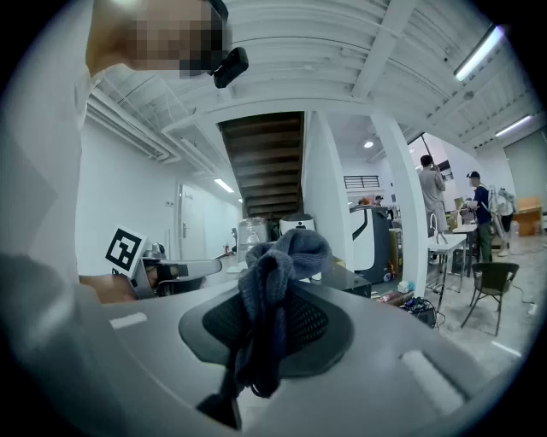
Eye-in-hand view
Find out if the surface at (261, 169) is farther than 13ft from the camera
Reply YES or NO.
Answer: NO.
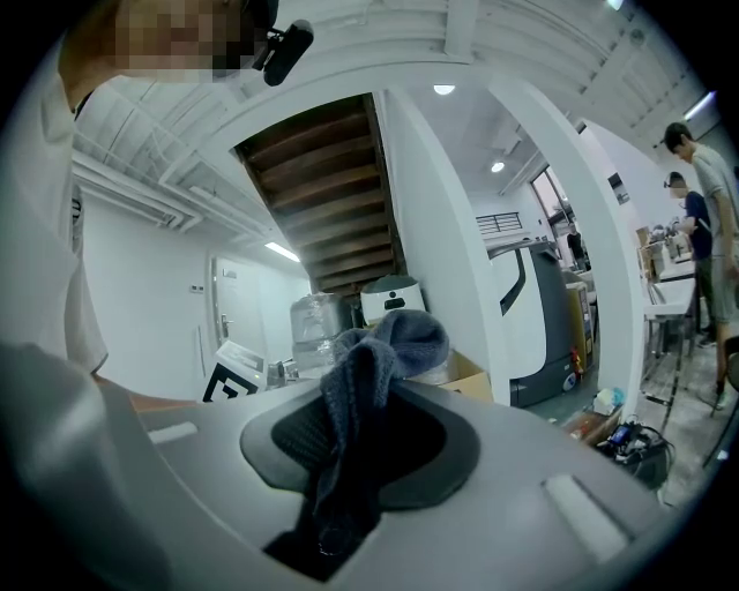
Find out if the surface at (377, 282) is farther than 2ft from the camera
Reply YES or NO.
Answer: YES.
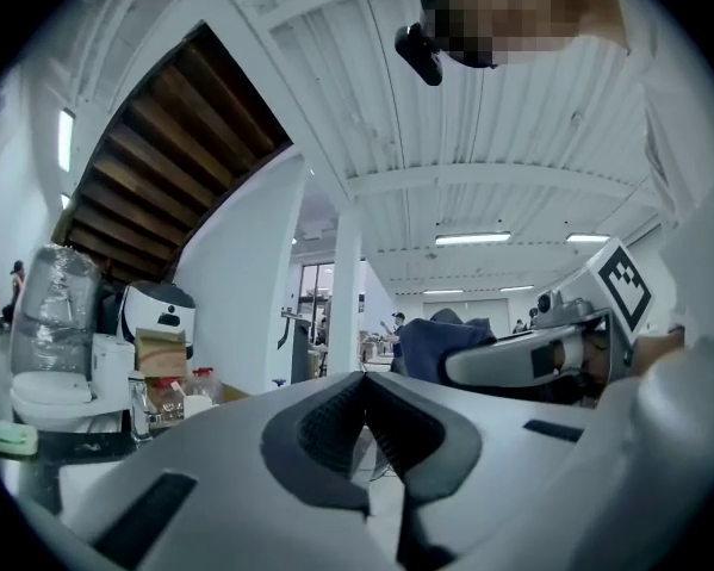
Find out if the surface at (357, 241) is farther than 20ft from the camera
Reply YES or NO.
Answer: NO.
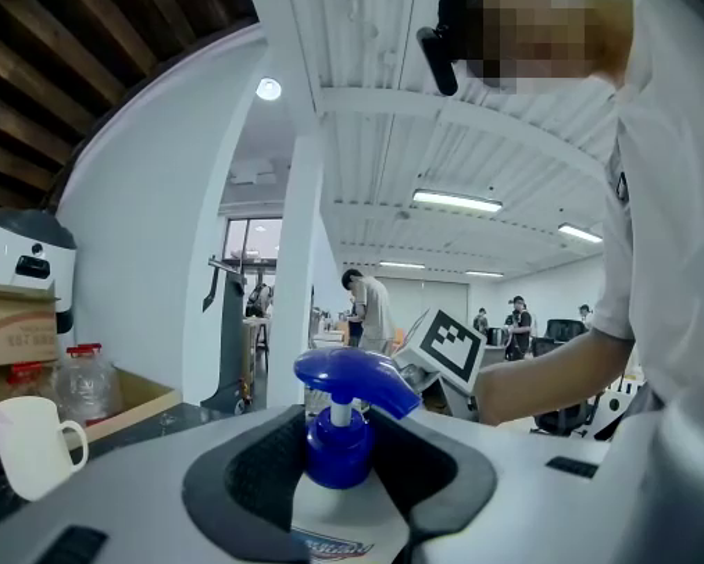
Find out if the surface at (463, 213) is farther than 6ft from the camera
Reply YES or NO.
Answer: YES.
